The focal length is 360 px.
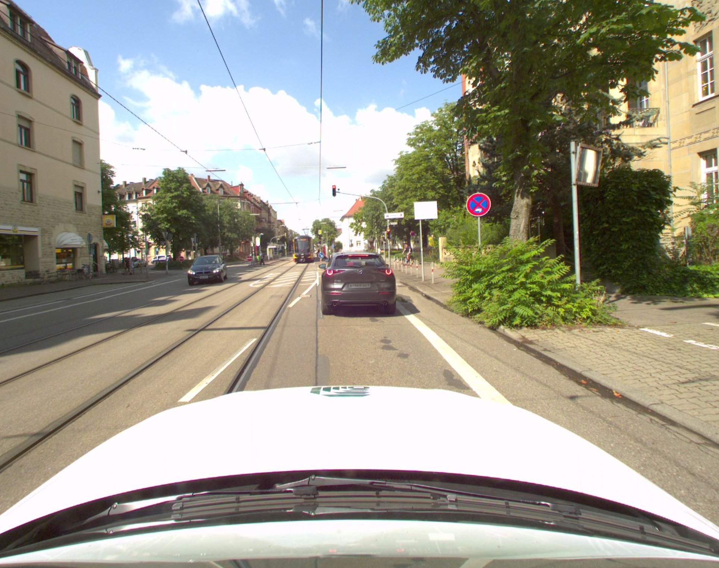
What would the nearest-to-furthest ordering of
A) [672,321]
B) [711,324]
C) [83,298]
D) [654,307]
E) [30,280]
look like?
1. [711,324]
2. [672,321]
3. [654,307]
4. [83,298]
5. [30,280]

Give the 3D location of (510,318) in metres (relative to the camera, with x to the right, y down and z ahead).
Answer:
(2.80, 0.62, 7.15)

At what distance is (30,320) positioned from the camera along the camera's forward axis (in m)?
9.59

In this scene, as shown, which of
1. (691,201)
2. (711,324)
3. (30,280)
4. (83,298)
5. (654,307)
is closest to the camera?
(711,324)

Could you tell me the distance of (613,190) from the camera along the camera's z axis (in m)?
9.21

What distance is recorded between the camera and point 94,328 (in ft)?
25.5

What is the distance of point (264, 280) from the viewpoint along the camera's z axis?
1951 cm

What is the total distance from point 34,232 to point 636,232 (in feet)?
99.6

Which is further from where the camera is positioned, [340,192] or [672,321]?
[340,192]

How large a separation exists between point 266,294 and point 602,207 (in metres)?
10.3

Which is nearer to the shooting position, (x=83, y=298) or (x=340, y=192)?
(x=83, y=298)

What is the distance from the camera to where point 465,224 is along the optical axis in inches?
821

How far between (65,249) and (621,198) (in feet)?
107

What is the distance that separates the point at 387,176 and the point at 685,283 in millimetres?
47877

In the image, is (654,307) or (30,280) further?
(30,280)

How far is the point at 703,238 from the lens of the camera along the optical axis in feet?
38.7

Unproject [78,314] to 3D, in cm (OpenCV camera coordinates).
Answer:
(-840, 88, 1037)

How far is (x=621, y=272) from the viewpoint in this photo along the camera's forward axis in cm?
975

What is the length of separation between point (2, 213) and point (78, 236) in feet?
18.5

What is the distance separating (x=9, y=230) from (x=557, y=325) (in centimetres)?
2767

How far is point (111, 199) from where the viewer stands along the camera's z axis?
35872 mm

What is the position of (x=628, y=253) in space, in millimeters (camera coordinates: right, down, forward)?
(6650, -804, 9502)

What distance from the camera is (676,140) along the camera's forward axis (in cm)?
1430
